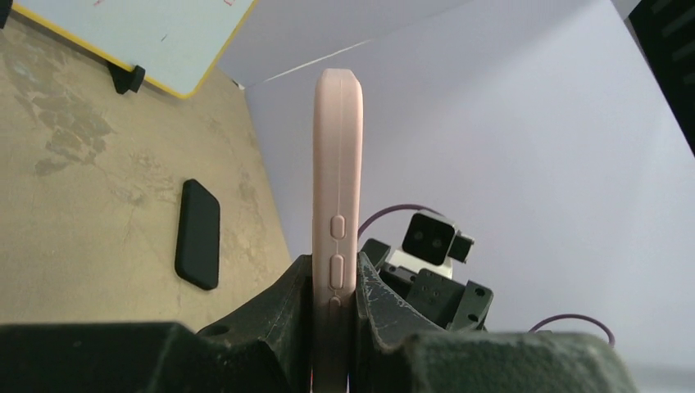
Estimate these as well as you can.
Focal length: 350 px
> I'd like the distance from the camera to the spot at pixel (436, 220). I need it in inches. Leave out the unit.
12.6
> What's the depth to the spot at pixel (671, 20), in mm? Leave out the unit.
1938
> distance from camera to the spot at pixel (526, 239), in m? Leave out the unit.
0.790
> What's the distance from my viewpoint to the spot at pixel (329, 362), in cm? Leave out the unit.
10.3
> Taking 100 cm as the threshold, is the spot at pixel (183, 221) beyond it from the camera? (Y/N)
N
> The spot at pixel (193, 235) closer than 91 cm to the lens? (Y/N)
Y
